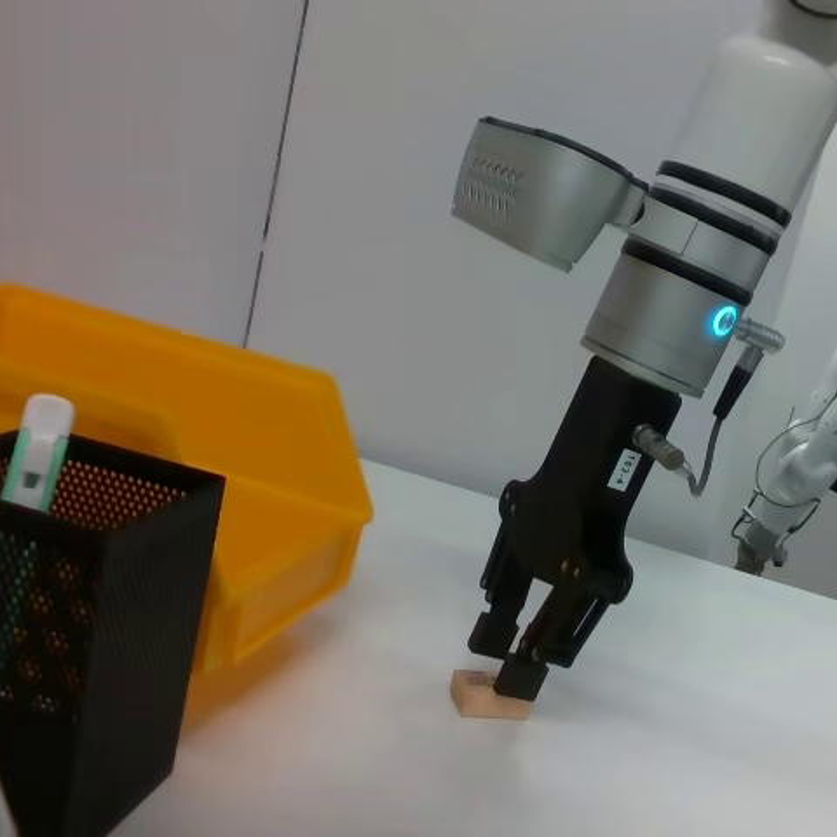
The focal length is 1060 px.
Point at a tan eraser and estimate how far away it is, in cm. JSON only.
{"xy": [482, 694], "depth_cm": 46.2}
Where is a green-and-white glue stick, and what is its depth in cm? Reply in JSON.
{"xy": [34, 455], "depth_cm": 34.7}
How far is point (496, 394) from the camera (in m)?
0.812
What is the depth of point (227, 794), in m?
0.373
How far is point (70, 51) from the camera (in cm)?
78.4
